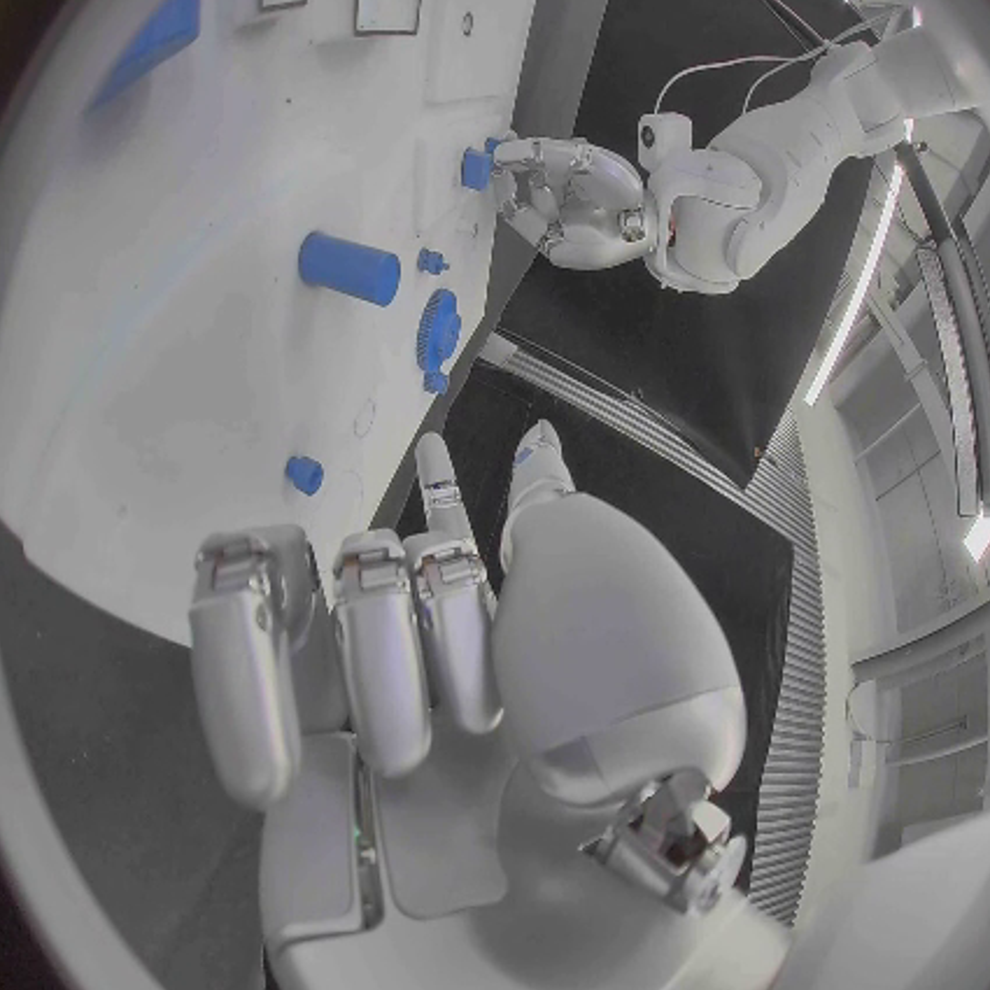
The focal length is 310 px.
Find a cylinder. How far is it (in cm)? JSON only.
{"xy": [364, 273], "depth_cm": 9.2}
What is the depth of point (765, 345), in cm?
92.2
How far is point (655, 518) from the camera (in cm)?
110.5
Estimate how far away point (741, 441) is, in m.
1.180
